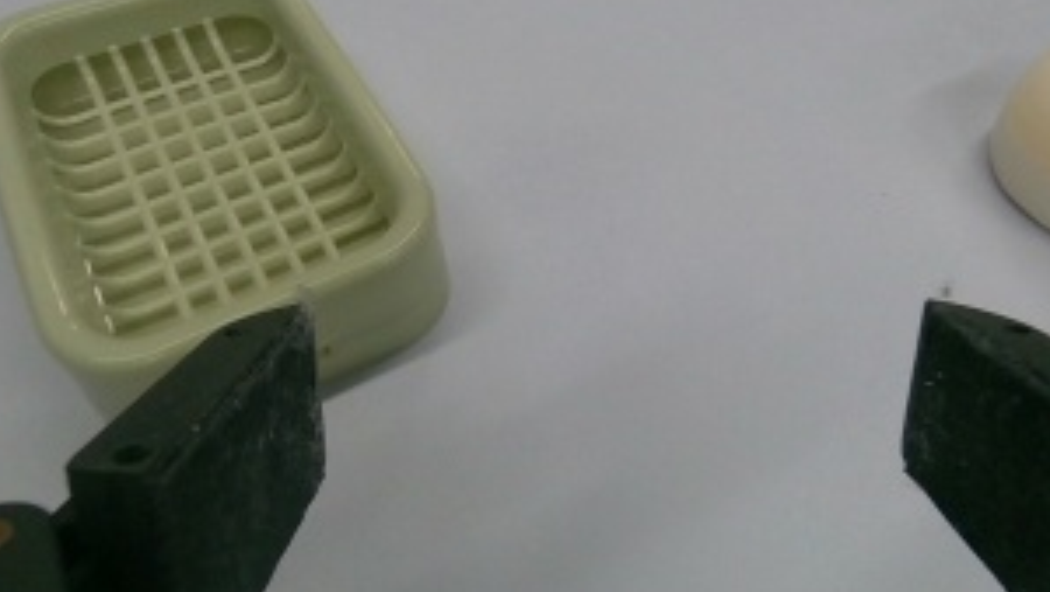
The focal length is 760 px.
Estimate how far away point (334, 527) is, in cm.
15.8
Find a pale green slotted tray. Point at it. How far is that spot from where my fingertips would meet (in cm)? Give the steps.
Where the fingertips would meet: pixel (604, 345), depth: about 11.2 cm
Pale green slotted tray: pixel (211, 190), depth: about 18.8 cm
Forward = object depth - fingertip depth = 18.8 - 11.2 = 7.6 cm
Right of the fingertips: about -9.0 cm
Down from the fingertips: about -3.4 cm
Distance = sqrt(forward^2 + right^2 + down^2) = sqrt(7.6^2 + (-9.0)^2 + (-3.4)^2) = 12.3 cm
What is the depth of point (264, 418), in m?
0.08
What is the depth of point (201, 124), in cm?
20.7
